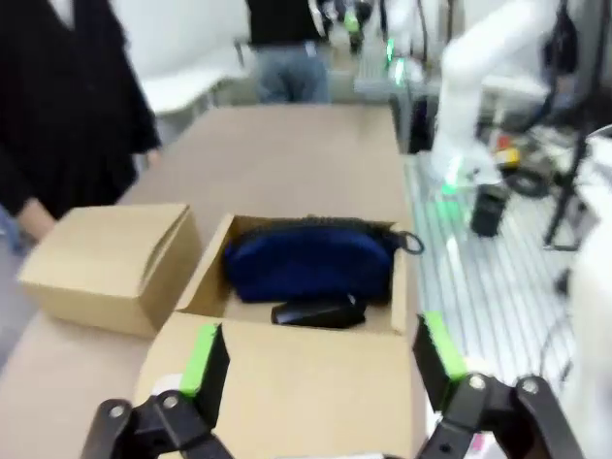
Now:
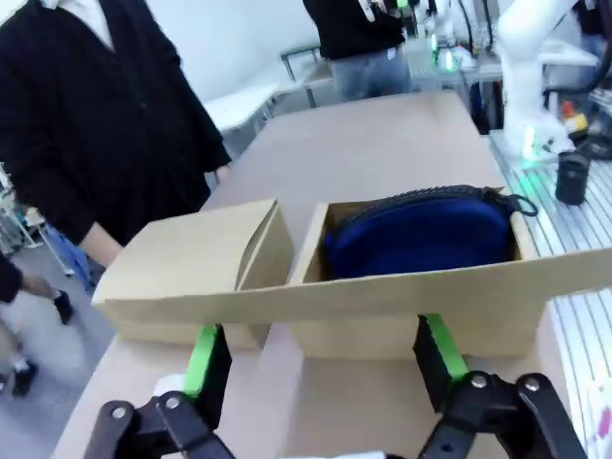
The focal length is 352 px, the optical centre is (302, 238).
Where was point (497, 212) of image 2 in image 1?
[381, 247]
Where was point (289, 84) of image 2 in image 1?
[238, 70]
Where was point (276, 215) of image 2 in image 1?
[187, 220]
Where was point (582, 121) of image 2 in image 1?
[515, 155]
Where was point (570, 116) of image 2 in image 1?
[503, 149]
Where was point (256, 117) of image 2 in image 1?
[197, 102]
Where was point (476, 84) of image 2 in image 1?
[423, 98]
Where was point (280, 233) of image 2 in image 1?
[189, 236]
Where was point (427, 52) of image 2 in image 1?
[381, 59]
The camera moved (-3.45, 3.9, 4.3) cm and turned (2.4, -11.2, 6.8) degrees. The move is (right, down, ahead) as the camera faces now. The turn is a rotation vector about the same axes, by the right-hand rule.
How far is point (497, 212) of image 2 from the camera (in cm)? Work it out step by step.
In image 1: (381, 247)
Lens distortion: too large to triangulate
Estimated depth ≈ 32.8 cm
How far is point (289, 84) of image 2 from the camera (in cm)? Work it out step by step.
In image 1: (238, 70)
Lens distortion: too large to triangulate
Estimated depth ≈ 194.9 cm
